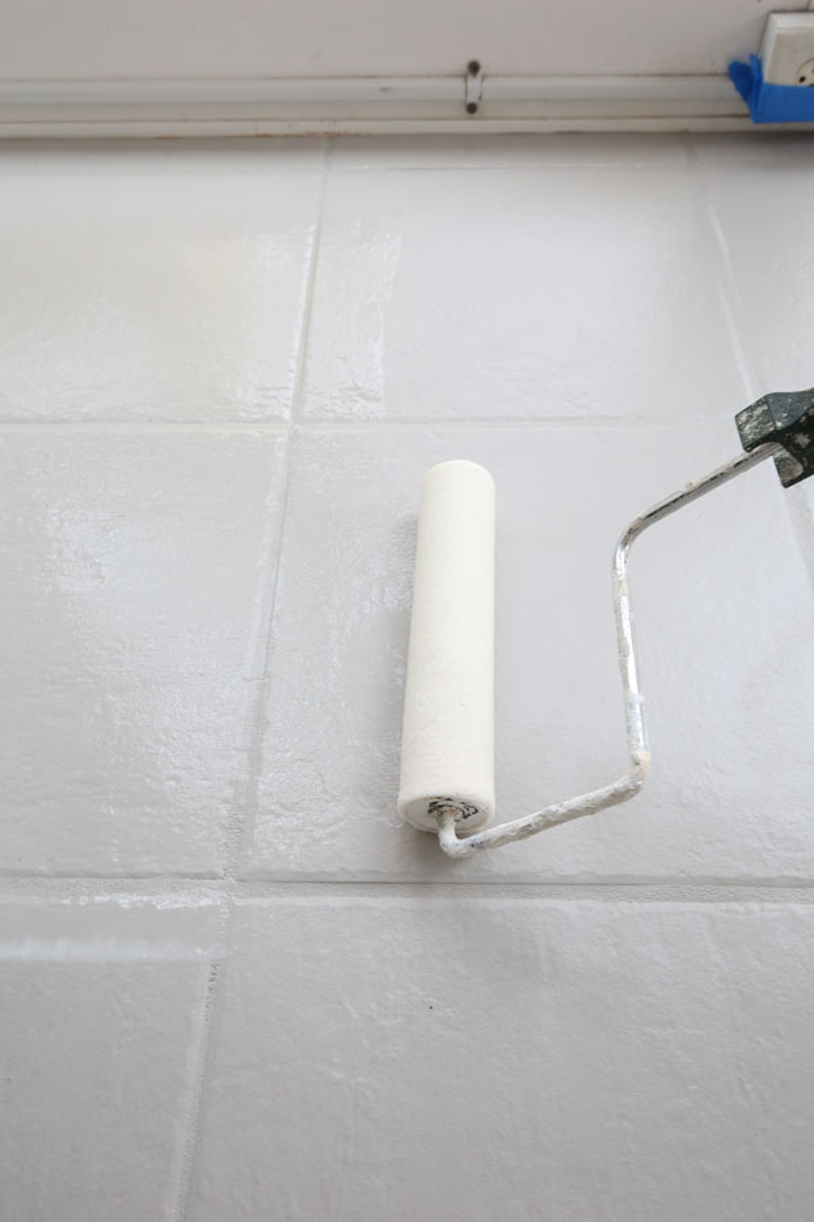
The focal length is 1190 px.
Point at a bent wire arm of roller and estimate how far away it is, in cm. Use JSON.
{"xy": [630, 687], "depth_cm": 51.8}
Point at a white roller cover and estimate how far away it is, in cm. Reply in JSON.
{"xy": [451, 649], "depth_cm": 54.7}
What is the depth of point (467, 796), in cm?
51.2
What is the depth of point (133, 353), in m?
0.745
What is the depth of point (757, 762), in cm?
56.7
